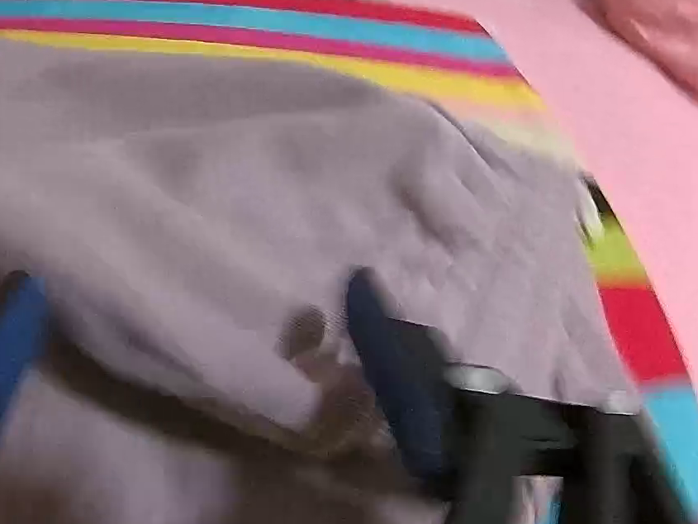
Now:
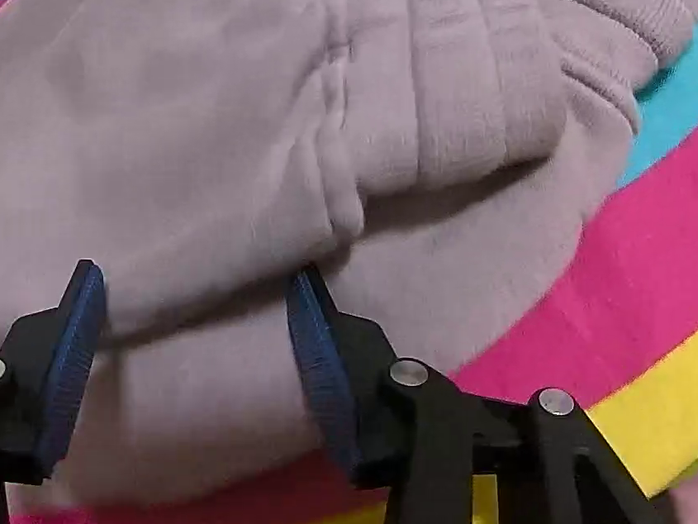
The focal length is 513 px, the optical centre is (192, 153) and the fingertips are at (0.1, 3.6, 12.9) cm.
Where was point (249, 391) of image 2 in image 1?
[158, 515]
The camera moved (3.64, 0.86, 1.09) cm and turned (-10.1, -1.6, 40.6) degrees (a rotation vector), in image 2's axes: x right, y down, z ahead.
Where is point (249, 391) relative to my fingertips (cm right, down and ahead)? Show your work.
In image 1: (158, 515)
Lens distortion: too large to triangulate
Depth by eye ≈ 11.4 cm
Right of the camera ≈ 1.4 cm
Down from the camera ≈ 5.8 cm
Offset = (right, down, depth) - fingertips = (1.4, 5.8, 11.4) - (0.1, 3.6, 12.9) = (1.3, 2.2, -1.5) cm
Between the fingers? maybe
